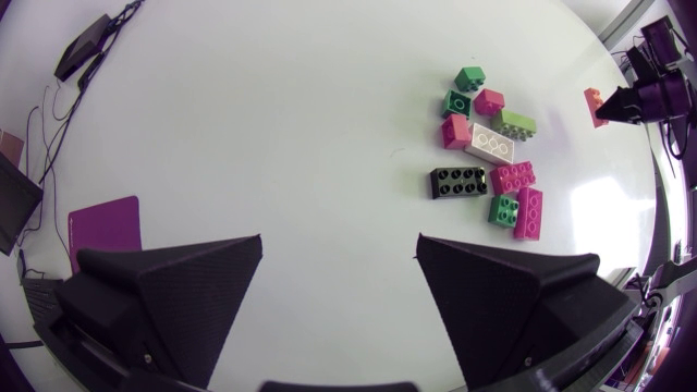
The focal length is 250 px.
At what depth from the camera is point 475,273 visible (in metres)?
0.065

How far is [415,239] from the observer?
0.813 ft

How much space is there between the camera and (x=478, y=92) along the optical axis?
0.291 meters

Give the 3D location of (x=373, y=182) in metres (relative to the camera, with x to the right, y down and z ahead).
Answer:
(0.038, 0.005, 0.263)

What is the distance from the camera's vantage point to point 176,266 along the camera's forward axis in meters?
0.052

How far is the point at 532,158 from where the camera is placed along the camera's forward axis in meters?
0.268

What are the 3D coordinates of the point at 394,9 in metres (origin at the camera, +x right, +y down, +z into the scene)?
(0.094, -0.274, 0.329)

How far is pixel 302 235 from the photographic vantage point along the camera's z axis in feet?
0.821

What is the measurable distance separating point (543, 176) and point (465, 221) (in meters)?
0.158

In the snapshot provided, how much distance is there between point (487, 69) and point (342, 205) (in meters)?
0.300

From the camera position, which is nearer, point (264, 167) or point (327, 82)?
point (264, 167)

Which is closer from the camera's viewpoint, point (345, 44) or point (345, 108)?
point (345, 108)

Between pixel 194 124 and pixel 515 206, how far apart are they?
414 millimetres

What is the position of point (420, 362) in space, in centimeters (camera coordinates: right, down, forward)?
(9.6, 21.1, 21.3)

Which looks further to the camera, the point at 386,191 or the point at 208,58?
the point at 208,58

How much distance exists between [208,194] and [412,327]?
0.900 ft

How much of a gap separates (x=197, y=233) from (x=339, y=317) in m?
0.184

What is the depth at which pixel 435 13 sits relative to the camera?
330 millimetres

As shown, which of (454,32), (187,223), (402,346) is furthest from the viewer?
(454,32)

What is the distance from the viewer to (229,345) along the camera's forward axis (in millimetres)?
219

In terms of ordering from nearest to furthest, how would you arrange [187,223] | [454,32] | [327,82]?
[187,223] → [327,82] → [454,32]

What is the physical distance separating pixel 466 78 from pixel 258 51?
0.285 meters

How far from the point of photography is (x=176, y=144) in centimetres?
27.8
